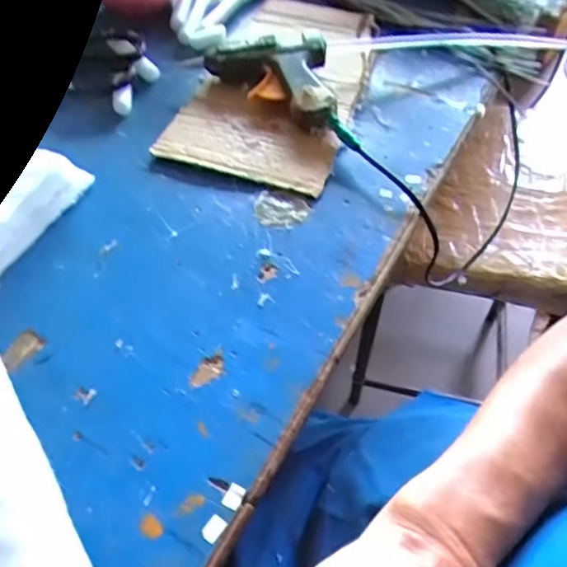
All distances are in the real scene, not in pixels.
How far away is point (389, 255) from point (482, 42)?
0.269m

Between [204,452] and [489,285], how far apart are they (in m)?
0.461

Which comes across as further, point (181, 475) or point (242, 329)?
point (242, 329)

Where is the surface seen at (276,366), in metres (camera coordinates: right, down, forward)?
(-0.004, 0.051, 0.342)

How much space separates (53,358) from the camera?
34.9 centimetres

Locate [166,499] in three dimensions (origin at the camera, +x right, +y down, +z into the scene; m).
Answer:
(-0.062, 0.115, 0.294)

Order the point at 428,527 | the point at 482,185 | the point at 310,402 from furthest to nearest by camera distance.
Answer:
1. the point at 482,185
2. the point at 310,402
3. the point at 428,527

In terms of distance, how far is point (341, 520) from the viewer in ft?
1.223

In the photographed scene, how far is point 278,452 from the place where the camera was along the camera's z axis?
1.020 feet

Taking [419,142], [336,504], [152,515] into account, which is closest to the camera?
[152,515]

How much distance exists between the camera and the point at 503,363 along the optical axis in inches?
41.24

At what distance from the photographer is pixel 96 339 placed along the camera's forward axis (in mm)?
356

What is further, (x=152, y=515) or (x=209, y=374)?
(x=209, y=374)

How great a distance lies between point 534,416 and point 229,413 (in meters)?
0.166

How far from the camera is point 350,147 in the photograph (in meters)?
0.449

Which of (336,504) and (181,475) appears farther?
(336,504)

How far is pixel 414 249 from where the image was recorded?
684mm

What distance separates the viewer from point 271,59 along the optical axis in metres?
0.494

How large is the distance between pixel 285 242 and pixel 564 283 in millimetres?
396

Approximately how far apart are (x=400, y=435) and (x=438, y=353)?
0.796 meters

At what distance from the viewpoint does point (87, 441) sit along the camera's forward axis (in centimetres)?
31.6

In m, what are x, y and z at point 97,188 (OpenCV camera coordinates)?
(-0.147, -0.075, 0.436)

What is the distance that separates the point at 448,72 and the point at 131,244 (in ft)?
1.132
